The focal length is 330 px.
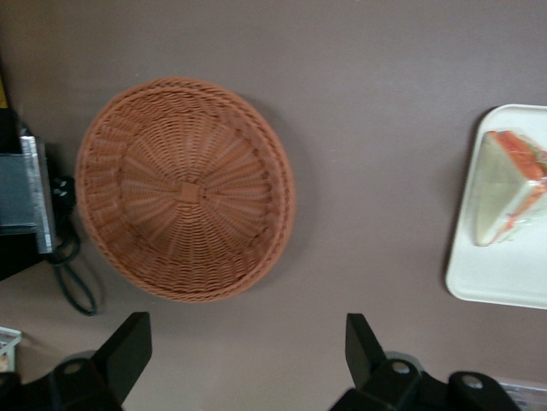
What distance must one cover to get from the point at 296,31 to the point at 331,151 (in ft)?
0.518

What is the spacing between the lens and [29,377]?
1.946 ft

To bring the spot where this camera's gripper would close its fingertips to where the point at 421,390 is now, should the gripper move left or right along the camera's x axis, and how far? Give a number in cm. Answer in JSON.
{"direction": "right", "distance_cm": 5.6}

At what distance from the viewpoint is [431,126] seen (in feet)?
1.399

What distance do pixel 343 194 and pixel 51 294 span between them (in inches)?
19.76

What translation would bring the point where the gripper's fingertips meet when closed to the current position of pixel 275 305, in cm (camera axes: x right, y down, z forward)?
(1.2, 9.4, 34.6)

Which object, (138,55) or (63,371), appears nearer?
(63,371)

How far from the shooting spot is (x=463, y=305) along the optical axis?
478 mm

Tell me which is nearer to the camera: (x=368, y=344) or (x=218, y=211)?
(x=368, y=344)

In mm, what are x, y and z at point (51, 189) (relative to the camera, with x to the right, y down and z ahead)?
(-317, -29, 465)

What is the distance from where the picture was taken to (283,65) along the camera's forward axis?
1.401 feet

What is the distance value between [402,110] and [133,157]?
0.368m

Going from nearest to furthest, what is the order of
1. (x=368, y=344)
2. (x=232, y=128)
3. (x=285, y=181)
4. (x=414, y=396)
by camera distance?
(x=414, y=396) → (x=368, y=344) → (x=285, y=181) → (x=232, y=128)

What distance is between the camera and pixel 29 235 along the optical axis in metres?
0.463

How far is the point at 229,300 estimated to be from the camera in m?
0.516

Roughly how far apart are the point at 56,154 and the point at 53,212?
0.285ft

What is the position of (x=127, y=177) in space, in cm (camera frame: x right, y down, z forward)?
(-21.2, -4.6, 47.2)

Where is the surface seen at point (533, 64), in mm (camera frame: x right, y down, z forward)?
(311, -175, 398)

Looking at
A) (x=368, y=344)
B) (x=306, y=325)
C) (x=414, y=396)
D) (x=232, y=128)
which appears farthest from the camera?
(x=306, y=325)

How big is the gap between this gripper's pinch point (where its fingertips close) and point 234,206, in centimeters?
30.8

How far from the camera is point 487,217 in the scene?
16.39 inches

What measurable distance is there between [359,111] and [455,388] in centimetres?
38.6

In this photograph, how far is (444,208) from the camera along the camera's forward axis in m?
0.449

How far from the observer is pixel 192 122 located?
17.36 inches

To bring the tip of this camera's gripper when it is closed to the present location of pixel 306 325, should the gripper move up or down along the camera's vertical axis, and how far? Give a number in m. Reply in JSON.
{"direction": "down", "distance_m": 0.127}

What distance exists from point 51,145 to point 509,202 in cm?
60.9
